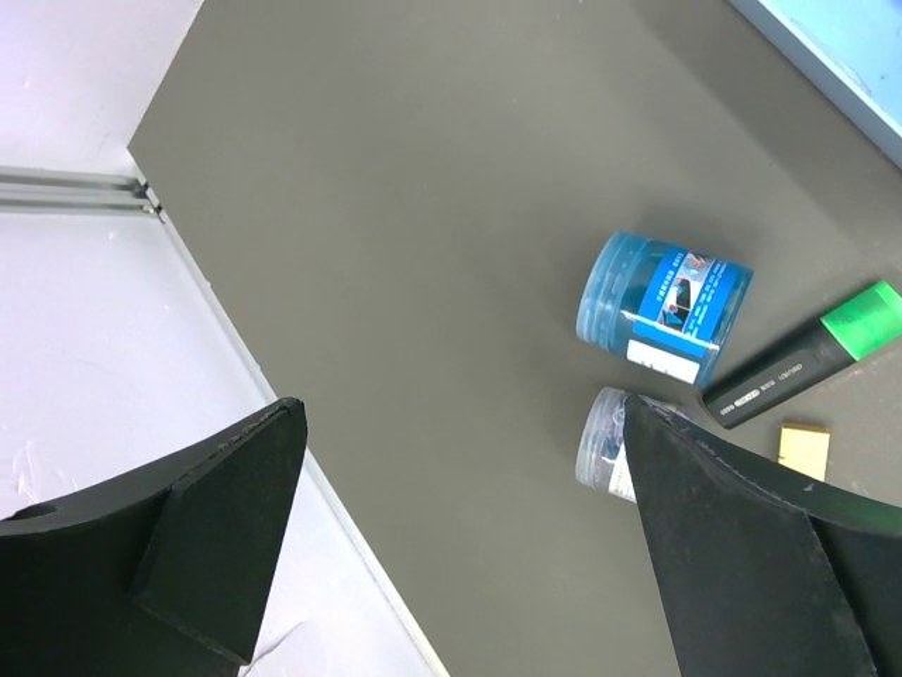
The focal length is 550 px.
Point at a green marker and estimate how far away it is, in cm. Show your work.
Pixel: (832, 342)
Endpoints: (792, 331), (820, 381)
Apparent size = sqrt((820 - 792)**2 + (381 - 331)**2) = 57 px
Real size ~ 2.8 cm
Depth = focal length * real size / apparent size = 550 * 2.8 / 57 = 27.0 cm
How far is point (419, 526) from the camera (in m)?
0.45
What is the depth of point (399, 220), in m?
0.41
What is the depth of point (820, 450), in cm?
28.7
